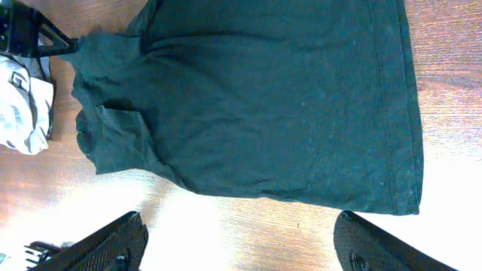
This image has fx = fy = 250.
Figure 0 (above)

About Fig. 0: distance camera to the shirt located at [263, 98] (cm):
33
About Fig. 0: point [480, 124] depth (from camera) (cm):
24
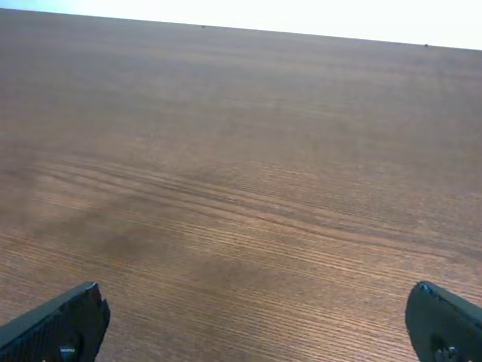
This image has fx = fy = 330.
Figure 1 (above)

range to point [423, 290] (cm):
9
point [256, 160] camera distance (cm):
34
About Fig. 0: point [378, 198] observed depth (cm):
28
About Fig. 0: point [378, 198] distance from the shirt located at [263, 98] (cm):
19
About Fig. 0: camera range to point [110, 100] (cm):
44
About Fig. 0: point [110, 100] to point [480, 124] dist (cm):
52
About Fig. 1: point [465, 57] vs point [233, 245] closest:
point [233, 245]
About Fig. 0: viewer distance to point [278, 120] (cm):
33
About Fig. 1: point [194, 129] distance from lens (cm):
38
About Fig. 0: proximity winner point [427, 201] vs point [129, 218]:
point [129, 218]
